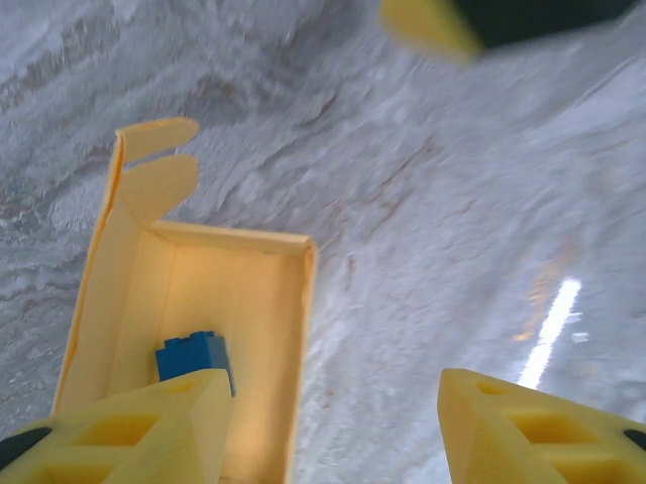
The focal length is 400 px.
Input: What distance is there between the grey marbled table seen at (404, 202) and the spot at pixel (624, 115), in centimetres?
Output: Somewhere around 16 centimetres.
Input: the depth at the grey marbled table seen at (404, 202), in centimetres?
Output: Roughly 27 centimetres.
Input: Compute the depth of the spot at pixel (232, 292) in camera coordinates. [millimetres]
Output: It's about 265 millimetres away.
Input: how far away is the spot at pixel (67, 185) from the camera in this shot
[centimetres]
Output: Somewhere near 29 centimetres.
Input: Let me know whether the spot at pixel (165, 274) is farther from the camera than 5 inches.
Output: yes
